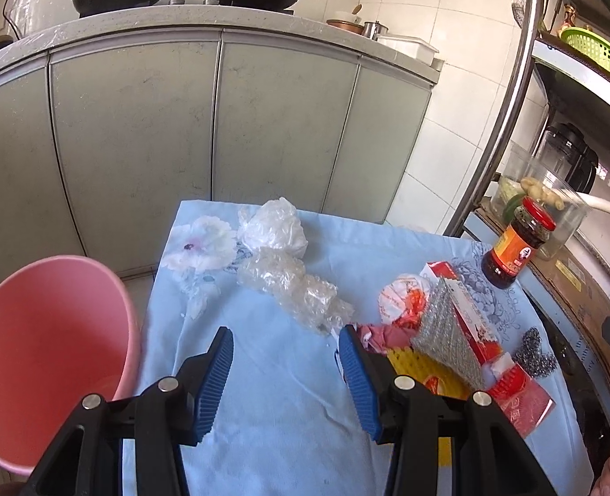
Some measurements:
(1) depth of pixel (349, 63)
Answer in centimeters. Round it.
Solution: 64 cm
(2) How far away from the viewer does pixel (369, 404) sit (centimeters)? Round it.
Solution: 7 cm
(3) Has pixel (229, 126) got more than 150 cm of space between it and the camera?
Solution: Nope
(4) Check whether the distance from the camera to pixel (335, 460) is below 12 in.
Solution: Yep
